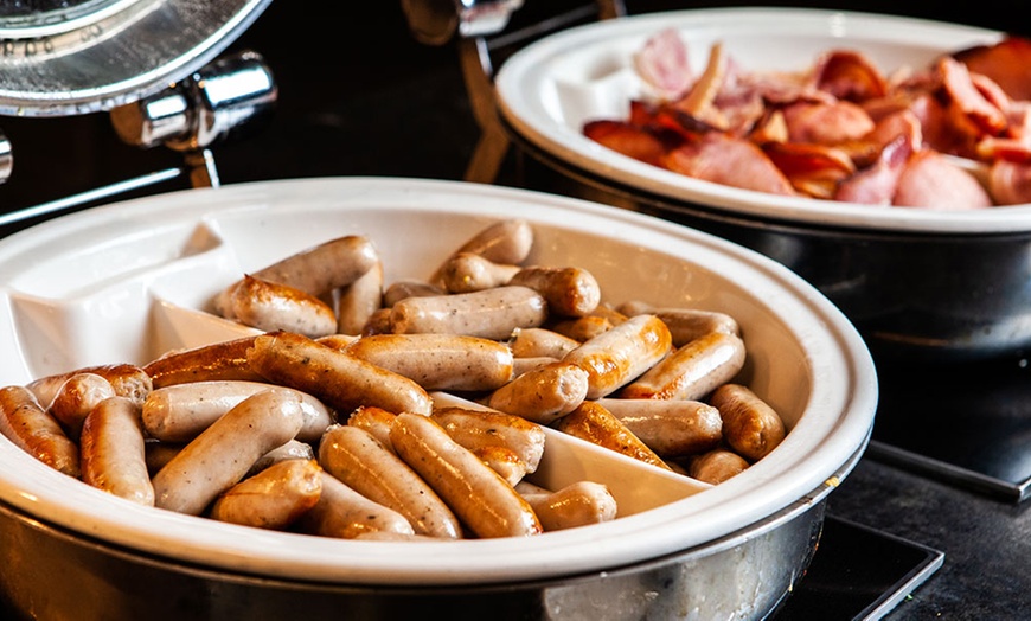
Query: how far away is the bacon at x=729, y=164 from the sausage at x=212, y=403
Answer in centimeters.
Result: 43.5
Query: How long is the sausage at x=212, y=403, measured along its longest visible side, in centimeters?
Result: 8.8
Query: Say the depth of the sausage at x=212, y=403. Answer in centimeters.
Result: 89.2
